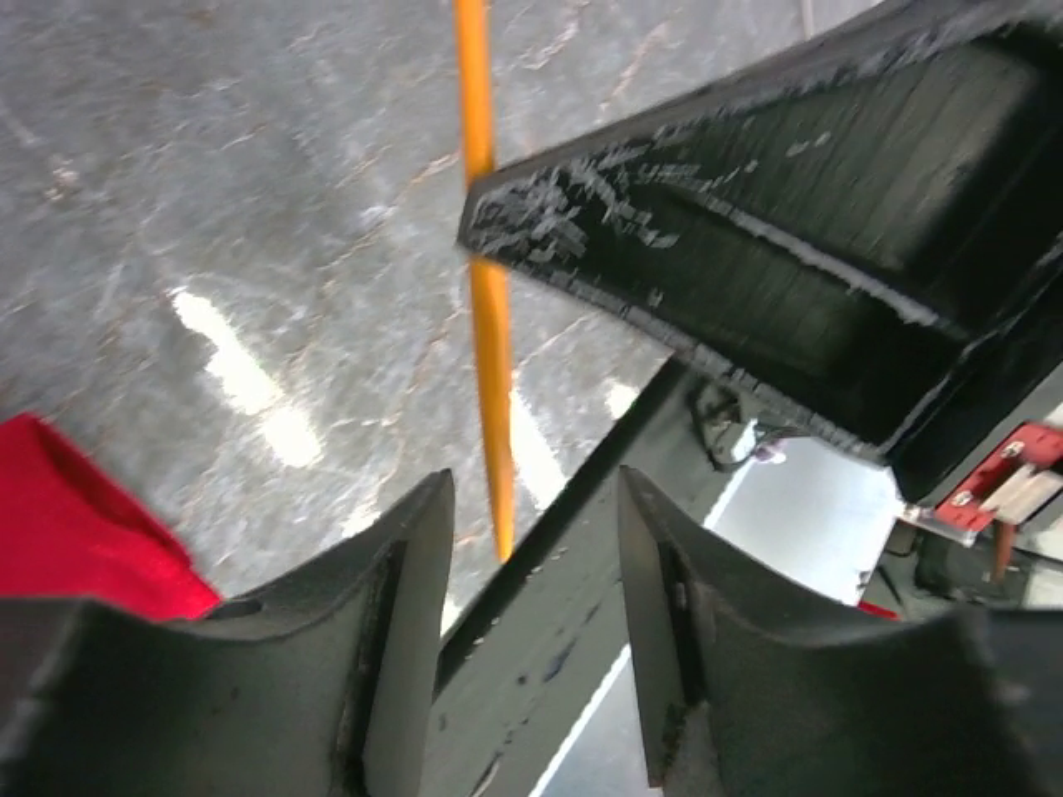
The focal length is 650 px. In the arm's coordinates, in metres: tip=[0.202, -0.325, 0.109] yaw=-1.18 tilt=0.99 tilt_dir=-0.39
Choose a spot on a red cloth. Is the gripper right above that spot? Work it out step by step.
Red cloth: pixel (75, 532)
Where the gripper would land: (314, 408)
Offset right in the picture ~ -0.075 m
Offset up in the picture ~ -0.011 m
Picture right, in the arm's axes = (cos(yaw), sin(yaw)) = (cos(-1.18), sin(-1.18)) = (0.381, -0.925)
Picture up, in the arm's axes = (-sin(yaw), cos(yaw)) = (0.925, 0.381)
Move = offset right * picture right + offset up * picture up = -0.075 * (0.381, -0.925) + (-0.011) * (0.925, 0.381) = (-0.039, 0.065) m
Goal = tip + move = (0.202, -0.325) + (-0.039, 0.065) = (0.163, -0.260) m
Distance to move = sqrt((-0.039)**2 + 0.065**2) = 0.076 m
Lined up (within 0.02 m)? 0.076 >= 0.02, so no
